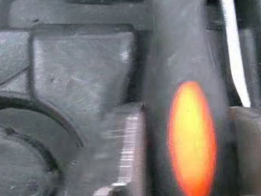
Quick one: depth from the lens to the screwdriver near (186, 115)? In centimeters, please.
8.4 cm
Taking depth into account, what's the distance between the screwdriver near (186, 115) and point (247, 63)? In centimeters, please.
5.6 cm
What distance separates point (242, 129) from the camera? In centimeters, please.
8.1 cm
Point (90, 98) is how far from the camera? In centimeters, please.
10.7 cm
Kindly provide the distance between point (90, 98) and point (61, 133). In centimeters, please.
1.5 cm
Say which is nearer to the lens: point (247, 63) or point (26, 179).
Point (26, 179)
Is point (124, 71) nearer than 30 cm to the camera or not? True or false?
True
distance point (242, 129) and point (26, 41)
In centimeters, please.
7.6 cm
